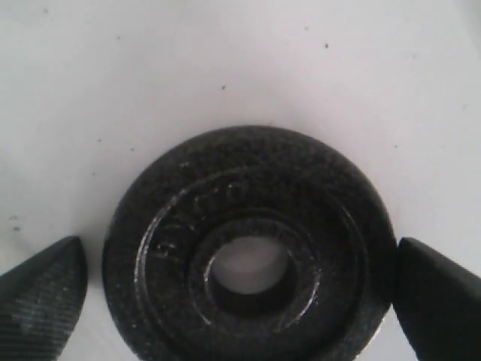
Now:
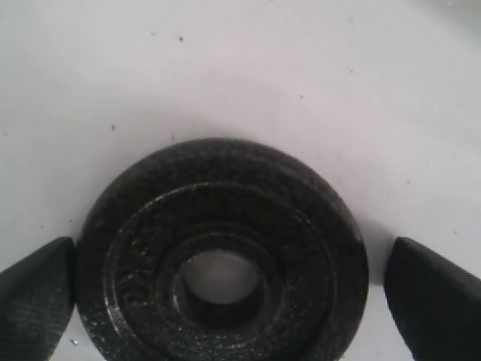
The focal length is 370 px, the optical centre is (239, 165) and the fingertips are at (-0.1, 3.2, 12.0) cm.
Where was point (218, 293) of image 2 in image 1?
[243, 284]
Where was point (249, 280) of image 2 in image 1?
[277, 270]
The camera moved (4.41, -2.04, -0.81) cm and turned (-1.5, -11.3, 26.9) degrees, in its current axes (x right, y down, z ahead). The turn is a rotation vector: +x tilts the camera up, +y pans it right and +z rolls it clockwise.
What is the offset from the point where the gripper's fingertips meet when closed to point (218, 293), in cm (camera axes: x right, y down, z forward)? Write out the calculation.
Match in image 1: (243, 284)
Lens distortion: small
Corrected for the turn = (243, 284) rotated by (1.5, 11.3, -26.9) degrees = (367, 246)
Parallax in x = 367 − 218 = 149 px
Pixels from centre = 367 − 239 = 128 px
Depth = (focal length × move right − pixels from centre × move ahead) / parallax = (370 × 4.41 − 128 × (-0.81)) / 149 = (1631.7 − (-103.68)) / 149 = 1735.38 / 149 = 11.6 cm
Right of the camera = (x − centre x) × depth / focal length = (218 − 239) × 11.6 / 370 = -0.7 cm
Down from the camera = (y − centre y) × depth / focal length = (293 − 165) × 11.6 / 370 = 4.0 cm
Offset = (right, down, depth) − fingertips = (-0.7, 4.0, 11.6) − (-0.1, 3.2, 12.0) = (-0.6, 0.8, -0.4) cm
Between the fingers? yes
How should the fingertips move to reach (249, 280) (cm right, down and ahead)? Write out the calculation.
Match in image 1: (277, 270)
Lens distortion: small
Corrected for the turn = (277, 270) rotated by (1.5, 11.3, -26.9) degrees = (394, 218)
Parallax in x = 394 − 249 = 145 px
Pixels from centre = 394 − 239 = 155 px
Depth = (focal length × move right − pixels from centre × move ahead) / parallax = (370 × 4.41 − 155 × (-0.81)) / 145 = (1631.7 − (-125.55)) / 145 = 1757.25 / 145 = 12.1 cm
Right of the camera = (x − centre x) × depth / focal length = (249 − 239) × 12.1 / 370 = 0.3 cm
Down from the camera = (y − centre y) × depth / focal length = (280 − 165) × 12.1 / 370 = 3.8 cm
Offset = (right, down, depth) − fingertips = (0.3, 3.8, 12.1) − (-0.1, 3.2, 12.0) = (0.4, 0.6, 0.1) cm
Between the fingers? yes
